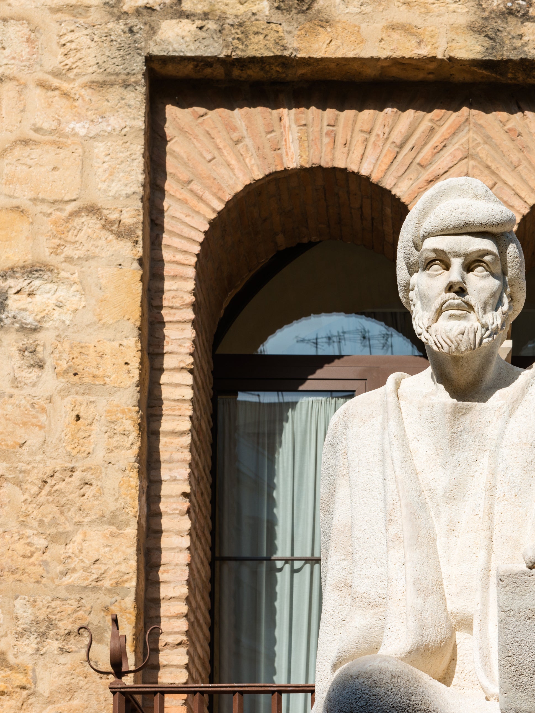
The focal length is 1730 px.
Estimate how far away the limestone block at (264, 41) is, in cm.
747.7
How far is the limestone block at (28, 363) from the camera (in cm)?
705.1
